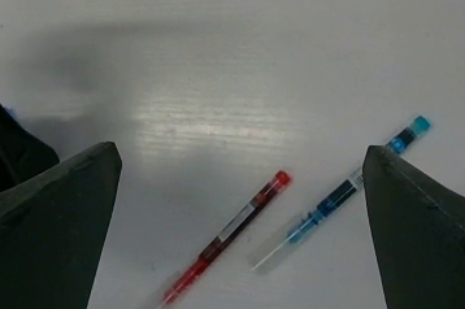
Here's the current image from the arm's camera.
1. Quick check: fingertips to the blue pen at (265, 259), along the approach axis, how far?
Around 4.4 centimetres to go.
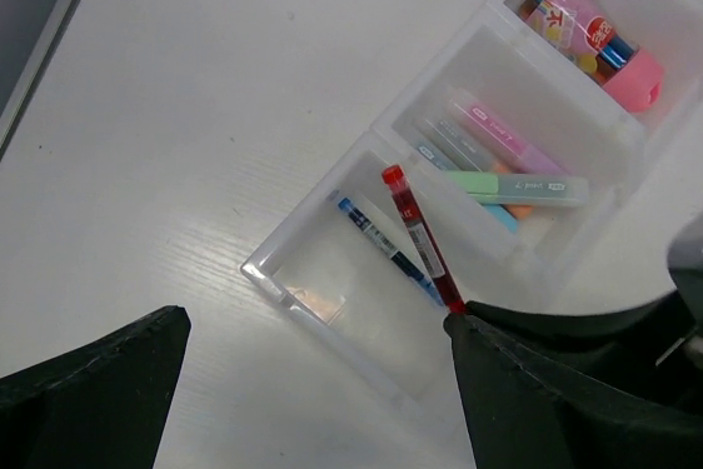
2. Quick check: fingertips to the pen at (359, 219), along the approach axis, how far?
Around 18.1 centimetres to go.
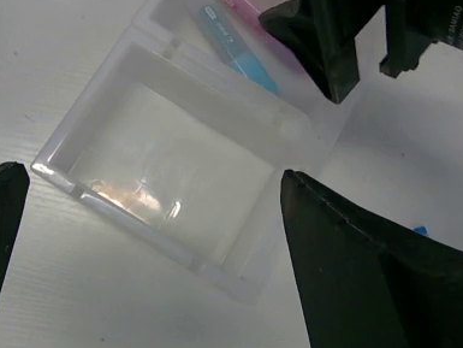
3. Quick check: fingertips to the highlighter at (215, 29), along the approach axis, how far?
Around 23.4 centimetres to go.
